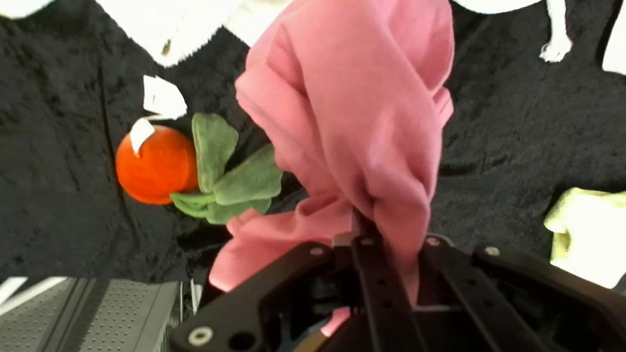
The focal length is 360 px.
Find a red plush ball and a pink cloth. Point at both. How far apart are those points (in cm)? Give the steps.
Red plush ball: pixel (156, 164), depth ≈ 31.9 cm
Pink cloth: pixel (362, 98), depth ≈ 11.9 cm
Difference across the image ≈ 15.7 cm
Depth difference = 31.9 − 11.9 = 20.0 cm
Total distance = √(difference across the image² + depth difference²) = √(15.7² + 20.0²) = 25.4 cm
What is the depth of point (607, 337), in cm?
9.0
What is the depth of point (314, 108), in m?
0.125
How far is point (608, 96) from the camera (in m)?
0.392
